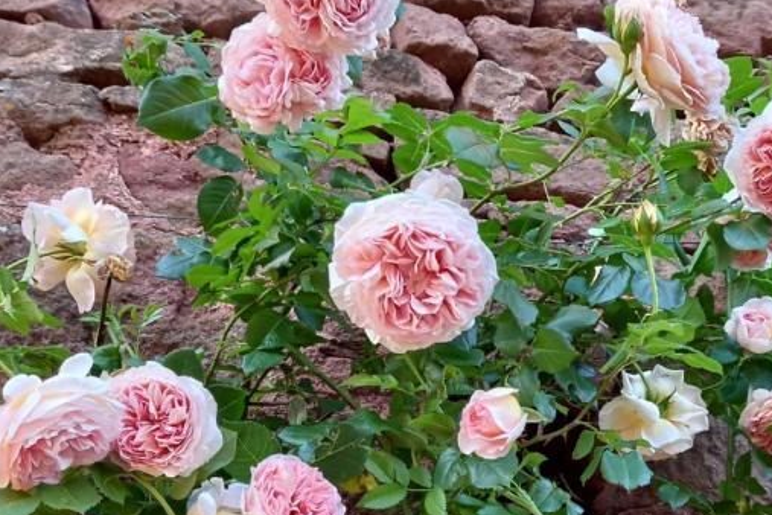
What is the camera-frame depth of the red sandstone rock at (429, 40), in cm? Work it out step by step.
Opposite edges: (399, 15), (473, 66)
Real size across the line of sight: about 16.8 cm
Size in pixels = sqrt((473 - 399)^2 + (66 - 15)^2) = 90 px
Focal length: about 1110 px
Distance from the camera = focal length * real size / size in pixels = 1110 * 16.8 / 90 = 207.2 cm
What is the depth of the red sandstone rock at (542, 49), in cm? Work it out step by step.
Opposite edges: (473, 20), (593, 82)
Real size across the line of sight: about 26.0 cm
Size in pixels = sqrt((593 - 473)^2 + (82 - 20)^2) = 135 px
Distance from the camera = focal length * real size / size in pixels = 1110 * 26.0 / 135 = 213.8 cm
